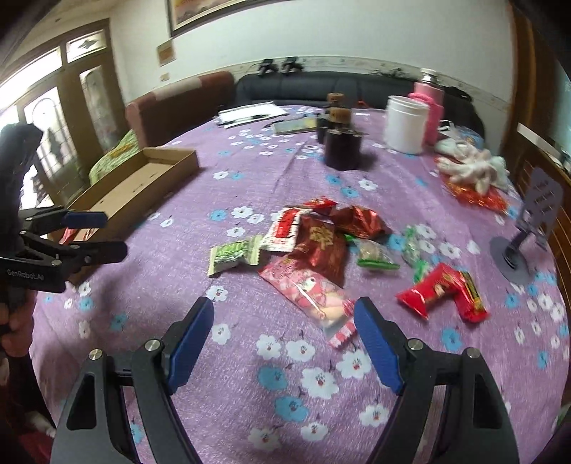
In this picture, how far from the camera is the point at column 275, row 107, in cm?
About 63.0 cm from the camera.
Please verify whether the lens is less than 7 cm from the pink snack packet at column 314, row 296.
no
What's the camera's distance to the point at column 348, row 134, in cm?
Estimated at 27.7 cm.
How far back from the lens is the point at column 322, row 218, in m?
Around 0.241 m.
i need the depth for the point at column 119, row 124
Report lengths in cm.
It's about 225.2 cm away.
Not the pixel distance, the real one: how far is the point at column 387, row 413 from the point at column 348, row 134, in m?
About 0.322 m.
